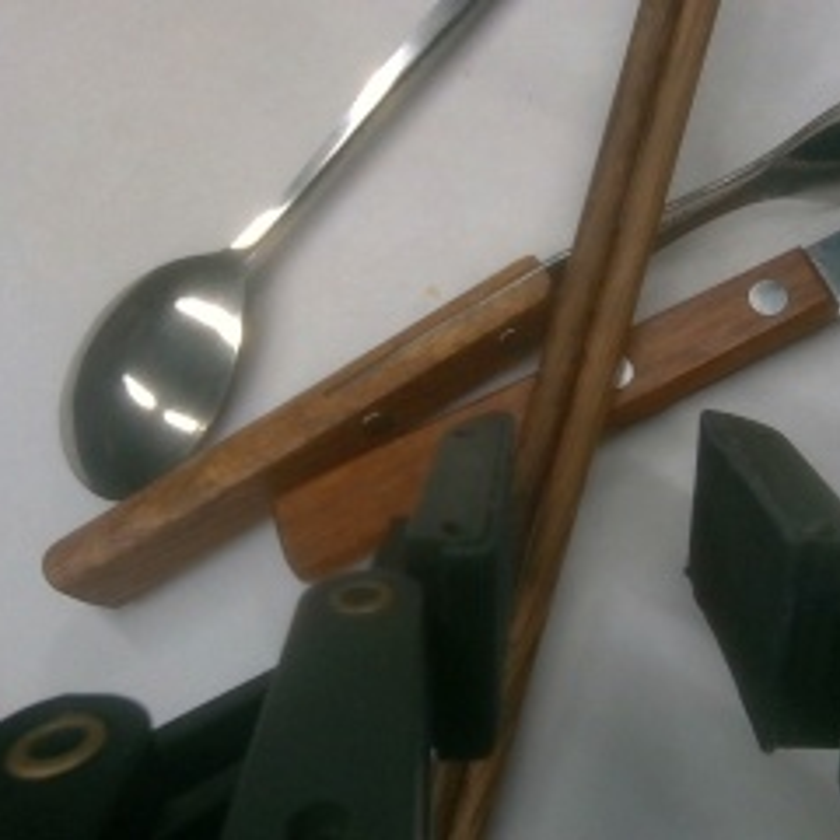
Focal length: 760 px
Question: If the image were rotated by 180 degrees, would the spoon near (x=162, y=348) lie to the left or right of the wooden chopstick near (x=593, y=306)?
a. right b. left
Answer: a

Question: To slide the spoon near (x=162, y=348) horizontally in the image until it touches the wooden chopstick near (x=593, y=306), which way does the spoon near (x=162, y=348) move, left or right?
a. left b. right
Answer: b

